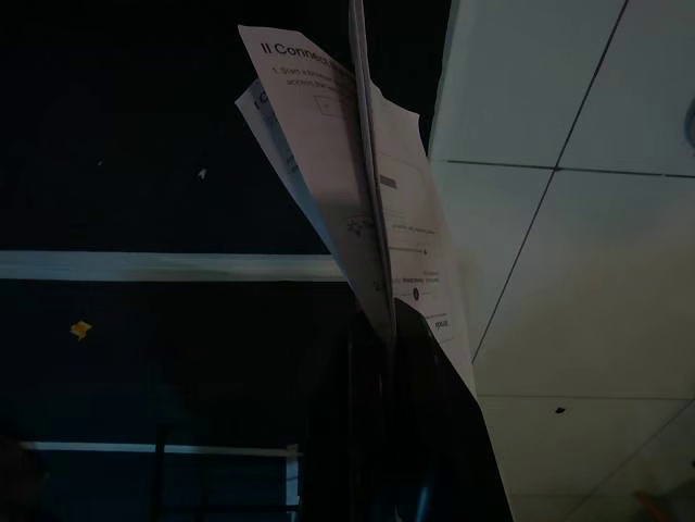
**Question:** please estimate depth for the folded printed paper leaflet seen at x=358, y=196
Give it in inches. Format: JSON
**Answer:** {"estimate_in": 3.7}

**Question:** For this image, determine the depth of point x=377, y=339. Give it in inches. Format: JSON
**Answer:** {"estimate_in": 3.1}

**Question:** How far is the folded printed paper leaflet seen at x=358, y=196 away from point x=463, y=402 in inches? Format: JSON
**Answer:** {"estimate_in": 1.8}

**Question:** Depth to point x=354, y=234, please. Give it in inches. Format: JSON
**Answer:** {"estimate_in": 3.5}

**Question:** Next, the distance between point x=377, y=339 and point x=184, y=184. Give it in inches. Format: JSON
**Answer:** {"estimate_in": 20.1}

